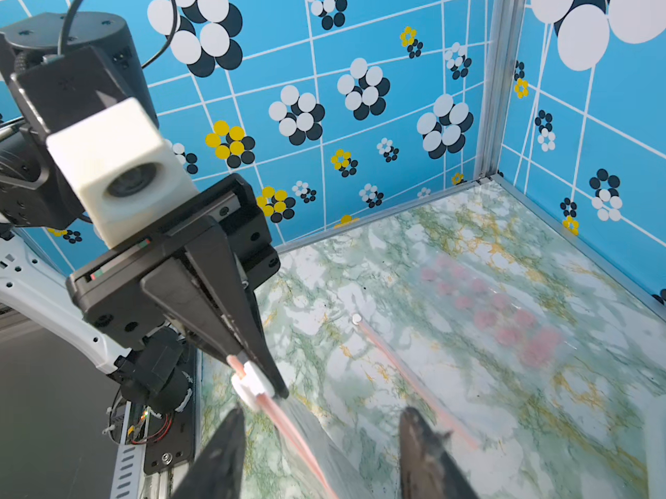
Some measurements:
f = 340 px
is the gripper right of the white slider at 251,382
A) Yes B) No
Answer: A
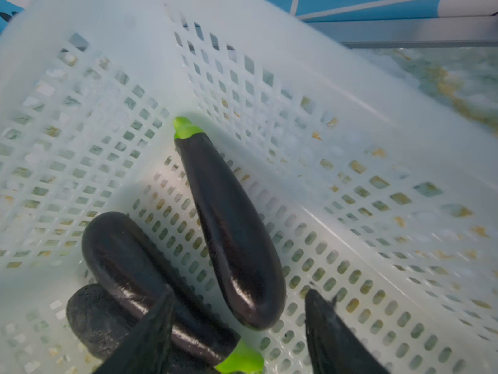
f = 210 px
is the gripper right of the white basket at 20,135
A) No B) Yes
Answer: B
